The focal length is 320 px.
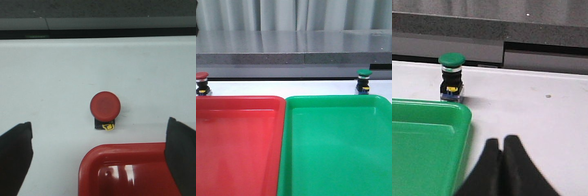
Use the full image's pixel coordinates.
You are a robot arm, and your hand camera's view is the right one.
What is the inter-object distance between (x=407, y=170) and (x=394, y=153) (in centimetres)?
3.5

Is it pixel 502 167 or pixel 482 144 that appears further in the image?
pixel 482 144

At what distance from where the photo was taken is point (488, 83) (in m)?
0.558

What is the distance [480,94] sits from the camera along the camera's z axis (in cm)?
52.5

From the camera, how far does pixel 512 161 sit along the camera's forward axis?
0.095 metres

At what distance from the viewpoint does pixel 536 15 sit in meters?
0.592

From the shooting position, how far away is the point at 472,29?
0.571 m

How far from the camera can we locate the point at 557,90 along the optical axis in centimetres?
53.8

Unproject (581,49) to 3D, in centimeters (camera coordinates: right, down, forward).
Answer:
(17.0, -9.0, 57.9)

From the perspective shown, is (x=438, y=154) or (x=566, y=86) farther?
(x=566, y=86)

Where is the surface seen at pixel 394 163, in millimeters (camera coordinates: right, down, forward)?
(-111, 75, 386)

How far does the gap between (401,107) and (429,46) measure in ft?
0.641

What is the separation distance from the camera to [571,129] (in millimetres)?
444

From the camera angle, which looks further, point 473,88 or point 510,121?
point 473,88

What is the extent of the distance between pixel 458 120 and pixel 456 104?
2.2cm

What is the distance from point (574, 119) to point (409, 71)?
1.010 feet

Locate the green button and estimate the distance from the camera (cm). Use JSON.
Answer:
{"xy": [451, 77], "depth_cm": 45.9}

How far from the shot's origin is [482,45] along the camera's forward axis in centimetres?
59.1
